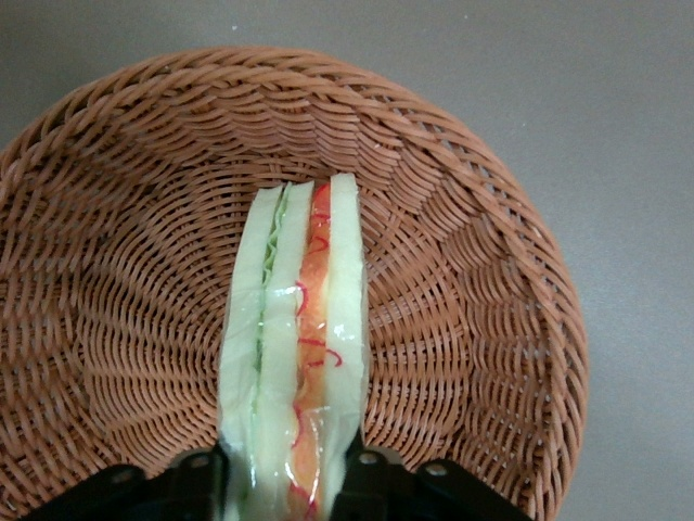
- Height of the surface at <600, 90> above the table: 0 inches
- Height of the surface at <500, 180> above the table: 2 inches
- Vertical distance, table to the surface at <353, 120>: 2 inches
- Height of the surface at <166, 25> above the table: 0 inches
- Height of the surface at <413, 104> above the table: 2 inches
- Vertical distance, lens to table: 9 inches
